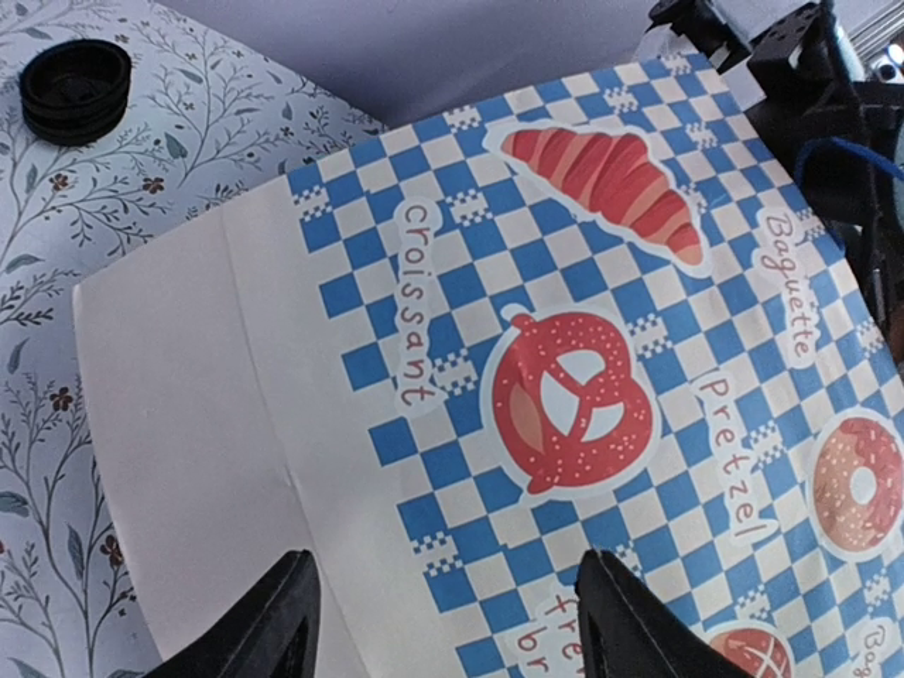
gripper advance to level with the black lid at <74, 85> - 25 centimeters.
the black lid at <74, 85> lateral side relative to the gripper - Left.
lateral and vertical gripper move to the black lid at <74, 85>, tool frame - Left 28 centimeters, up 15 centimeters.
